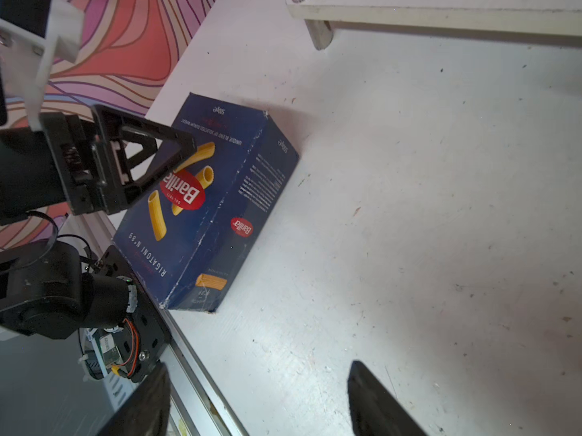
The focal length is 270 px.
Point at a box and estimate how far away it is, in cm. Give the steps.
Pixel: (187, 234)
Opposite edges: (152, 299), (253, 108)
Size in the image = √((253 − 152)² + (299 − 108)²) = 216 px
True size ≈ 19.7 cm
Depth = focal length × true size ÷ size in the image = 270 × 19.7 ÷ 216 = 24.6 cm
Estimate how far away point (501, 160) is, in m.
0.21
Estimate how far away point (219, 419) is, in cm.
26.6
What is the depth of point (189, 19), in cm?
55.9
